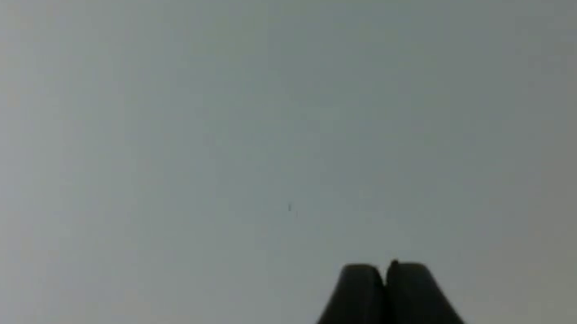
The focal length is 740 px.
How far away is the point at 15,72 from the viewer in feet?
1.788

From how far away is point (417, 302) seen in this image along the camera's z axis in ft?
0.325

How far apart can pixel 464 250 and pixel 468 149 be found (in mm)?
81

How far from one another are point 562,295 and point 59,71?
0.408 m

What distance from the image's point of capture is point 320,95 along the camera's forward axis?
52.4cm

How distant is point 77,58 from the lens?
0.536m

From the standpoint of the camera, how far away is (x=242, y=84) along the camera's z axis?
52.7 cm

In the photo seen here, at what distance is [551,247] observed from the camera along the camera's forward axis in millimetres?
547

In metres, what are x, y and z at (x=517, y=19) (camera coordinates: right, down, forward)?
(0.157, -0.098, 0.490)

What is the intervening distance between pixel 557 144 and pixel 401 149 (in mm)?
114

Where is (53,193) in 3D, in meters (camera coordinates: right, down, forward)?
(-0.174, 0.023, 0.575)

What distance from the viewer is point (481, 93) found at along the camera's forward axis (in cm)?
51.6

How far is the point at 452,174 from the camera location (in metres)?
0.538

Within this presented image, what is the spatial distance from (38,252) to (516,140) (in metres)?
0.374

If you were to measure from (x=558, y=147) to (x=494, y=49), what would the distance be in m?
0.089

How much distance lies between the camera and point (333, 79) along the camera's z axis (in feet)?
1.701

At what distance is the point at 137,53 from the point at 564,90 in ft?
0.994

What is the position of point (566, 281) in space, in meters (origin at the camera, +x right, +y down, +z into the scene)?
(0.213, 0.092, 0.553)
